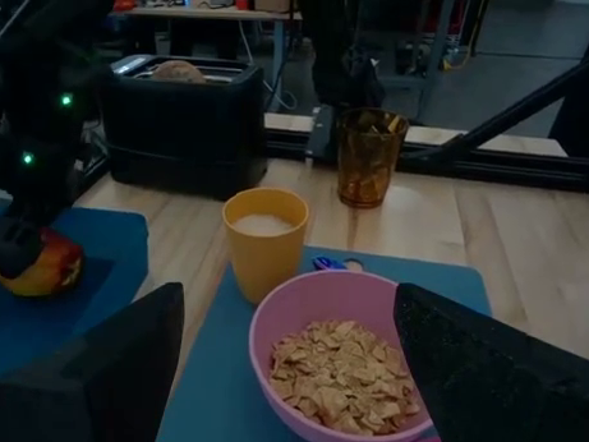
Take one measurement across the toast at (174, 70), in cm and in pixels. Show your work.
Actual span ~ 6.1 cm
Endpoints: (156, 69), (201, 72)
Span in pixels = sqrt((201 - 156)**2 + (72 - 69)**2) = 45 px
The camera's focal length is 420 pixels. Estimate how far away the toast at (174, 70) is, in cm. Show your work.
Depth = focal length * actual span / span in pixels = 420 * 6.1 / 45 = 56.9 cm
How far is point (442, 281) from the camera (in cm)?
45.8
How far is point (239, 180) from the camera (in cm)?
58.5
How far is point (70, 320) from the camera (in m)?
0.421
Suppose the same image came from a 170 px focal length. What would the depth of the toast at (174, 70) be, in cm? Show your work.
Depth = focal length * actual span / span in pixels = 170 * 6.1 / 45 = 23.0 cm
